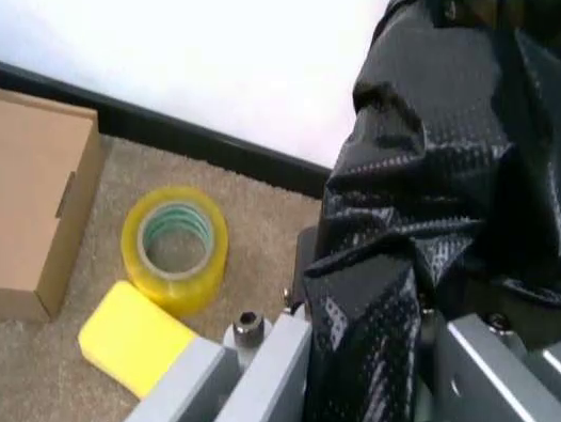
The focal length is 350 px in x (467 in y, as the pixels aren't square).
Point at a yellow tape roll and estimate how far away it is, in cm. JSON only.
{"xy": [167, 207], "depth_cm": 44.0}
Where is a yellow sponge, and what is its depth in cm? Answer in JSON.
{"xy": [130, 338], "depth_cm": 36.4}
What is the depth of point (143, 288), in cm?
38.6
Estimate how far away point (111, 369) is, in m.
0.35
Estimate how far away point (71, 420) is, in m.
0.34
